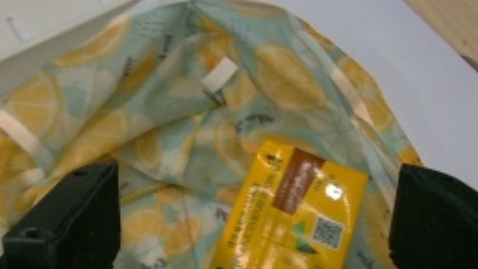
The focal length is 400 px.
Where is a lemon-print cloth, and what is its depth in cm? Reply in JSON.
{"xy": [176, 119], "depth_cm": 23.6}
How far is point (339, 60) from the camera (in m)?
0.239
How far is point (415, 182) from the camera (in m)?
0.090
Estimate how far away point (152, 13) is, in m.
0.208
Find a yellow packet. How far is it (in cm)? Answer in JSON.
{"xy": [284, 240], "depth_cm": 13.2}
